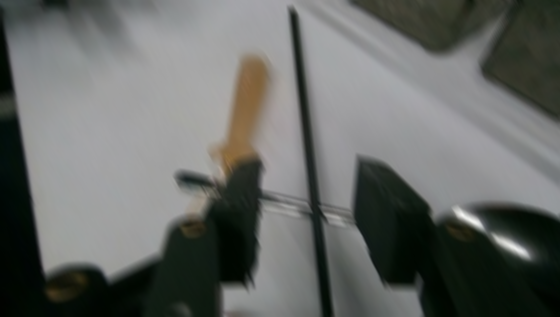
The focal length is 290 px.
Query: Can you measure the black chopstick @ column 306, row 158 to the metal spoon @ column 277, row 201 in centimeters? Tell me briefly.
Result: roughly 2.8 cm
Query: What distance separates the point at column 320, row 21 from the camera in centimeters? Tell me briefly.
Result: That's 22.4 cm.
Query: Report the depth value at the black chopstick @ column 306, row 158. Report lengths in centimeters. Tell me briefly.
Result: 15.9 cm or so.
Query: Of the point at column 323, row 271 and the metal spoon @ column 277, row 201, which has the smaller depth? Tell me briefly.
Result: The point at column 323, row 271 is the nearer one.
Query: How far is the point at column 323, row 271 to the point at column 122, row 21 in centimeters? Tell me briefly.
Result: Close to 29.2 cm.
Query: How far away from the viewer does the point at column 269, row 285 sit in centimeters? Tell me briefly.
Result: About 13.1 cm.
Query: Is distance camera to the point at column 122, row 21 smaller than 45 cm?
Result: yes
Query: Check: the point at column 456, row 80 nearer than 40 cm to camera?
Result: yes
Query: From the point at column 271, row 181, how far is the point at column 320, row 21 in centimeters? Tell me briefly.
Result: Approximately 14.1 cm.
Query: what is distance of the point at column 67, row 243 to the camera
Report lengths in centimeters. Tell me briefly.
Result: Estimated at 15.9 cm.
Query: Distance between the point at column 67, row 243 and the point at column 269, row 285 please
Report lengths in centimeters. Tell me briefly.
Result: About 11.7 cm.
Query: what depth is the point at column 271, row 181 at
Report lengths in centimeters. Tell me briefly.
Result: I'd say 15.9 cm.
